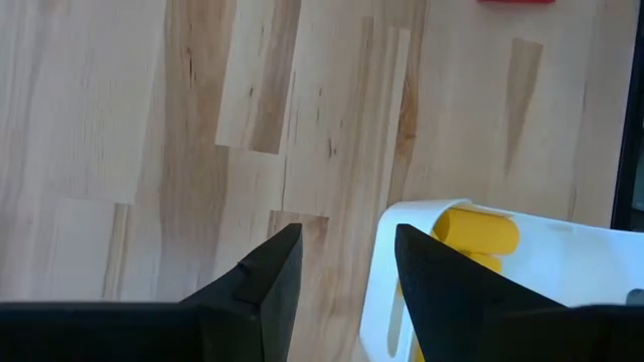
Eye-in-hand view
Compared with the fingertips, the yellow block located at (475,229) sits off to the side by 9.9 cm right.
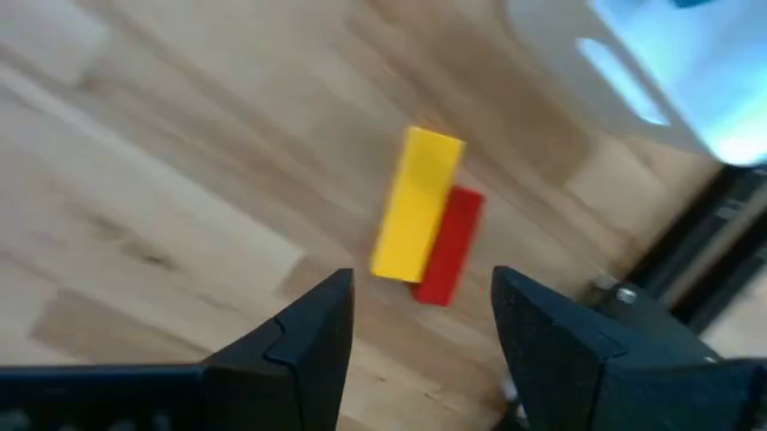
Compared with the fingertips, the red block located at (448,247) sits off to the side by 2.5 cm right.
